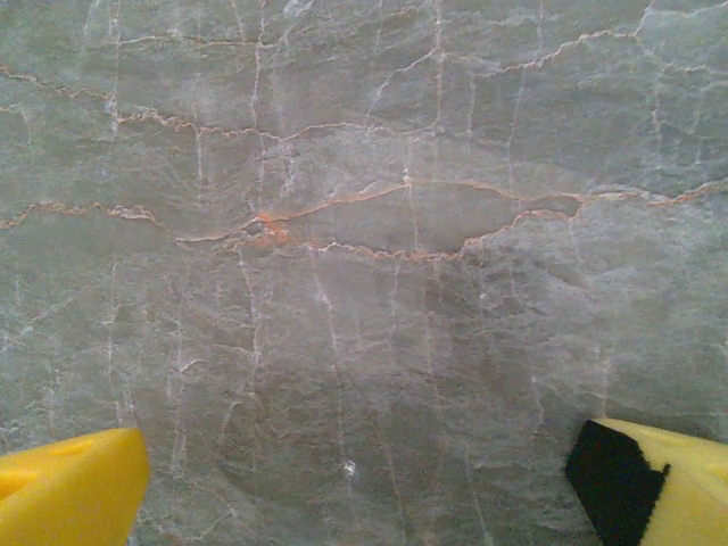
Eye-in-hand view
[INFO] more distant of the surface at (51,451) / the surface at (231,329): The surface at (231,329).
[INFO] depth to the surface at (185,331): 12 cm.
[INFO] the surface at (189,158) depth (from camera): 12 cm.
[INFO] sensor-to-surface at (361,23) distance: 11 cm.
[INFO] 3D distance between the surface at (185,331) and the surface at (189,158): 5 cm.
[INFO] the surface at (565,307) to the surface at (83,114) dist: 14 cm.
